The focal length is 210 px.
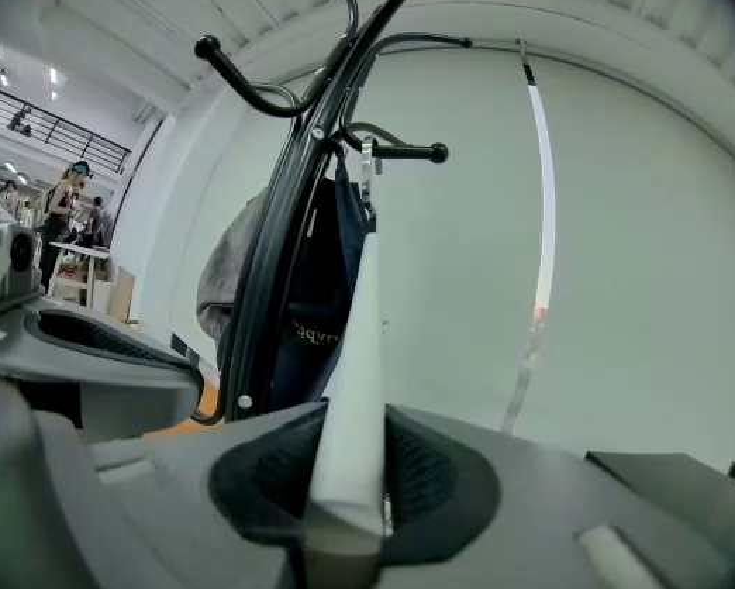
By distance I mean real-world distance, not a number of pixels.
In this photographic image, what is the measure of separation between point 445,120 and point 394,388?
0.919m

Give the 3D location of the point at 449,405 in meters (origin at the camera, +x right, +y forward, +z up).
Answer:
(0.221, 0.510, -0.293)

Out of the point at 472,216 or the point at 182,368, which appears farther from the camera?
the point at 472,216

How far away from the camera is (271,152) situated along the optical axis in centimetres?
90.9

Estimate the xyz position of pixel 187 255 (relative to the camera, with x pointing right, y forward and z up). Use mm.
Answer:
(-1092, 1054, 242)

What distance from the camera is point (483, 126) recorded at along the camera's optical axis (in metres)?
0.581

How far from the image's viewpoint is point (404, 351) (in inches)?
22.46

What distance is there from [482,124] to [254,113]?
1.407 meters

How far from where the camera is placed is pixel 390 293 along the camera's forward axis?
60.7cm

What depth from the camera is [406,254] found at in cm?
60.9

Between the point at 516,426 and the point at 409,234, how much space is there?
61.3 cm

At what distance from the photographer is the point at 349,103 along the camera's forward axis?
18.0 cm

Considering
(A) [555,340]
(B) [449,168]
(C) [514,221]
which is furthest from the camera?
(B) [449,168]

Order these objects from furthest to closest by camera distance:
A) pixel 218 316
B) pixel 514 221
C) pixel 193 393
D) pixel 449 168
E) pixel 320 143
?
1. pixel 449 168
2. pixel 514 221
3. pixel 218 316
4. pixel 320 143
5. pixel 193 393

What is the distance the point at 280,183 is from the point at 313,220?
4.4 centimetres

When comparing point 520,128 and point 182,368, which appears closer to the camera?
point 182,368

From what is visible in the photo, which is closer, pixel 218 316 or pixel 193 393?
pixel 193 393

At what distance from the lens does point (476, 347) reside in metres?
0.511

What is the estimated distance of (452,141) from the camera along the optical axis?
0.610 meters

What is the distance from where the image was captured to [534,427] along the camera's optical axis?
1.402 feet

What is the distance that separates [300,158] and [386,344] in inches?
20.11

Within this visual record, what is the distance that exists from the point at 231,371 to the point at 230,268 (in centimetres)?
12.7

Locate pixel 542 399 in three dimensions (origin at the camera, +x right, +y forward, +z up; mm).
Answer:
(460, 434, -270)
